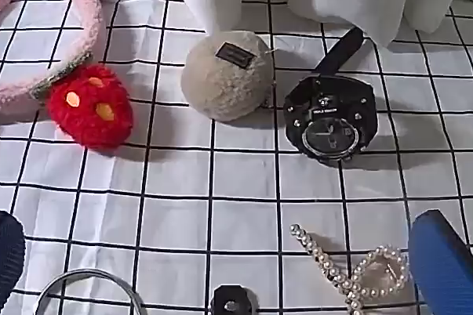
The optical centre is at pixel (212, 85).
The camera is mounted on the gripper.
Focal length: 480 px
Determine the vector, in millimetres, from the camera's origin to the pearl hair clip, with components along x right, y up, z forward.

(96, -126, 291)

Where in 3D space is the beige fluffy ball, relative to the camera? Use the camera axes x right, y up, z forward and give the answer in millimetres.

(10, 12, 344)

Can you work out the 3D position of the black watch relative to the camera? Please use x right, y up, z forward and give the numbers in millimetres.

(77, -18, 320)

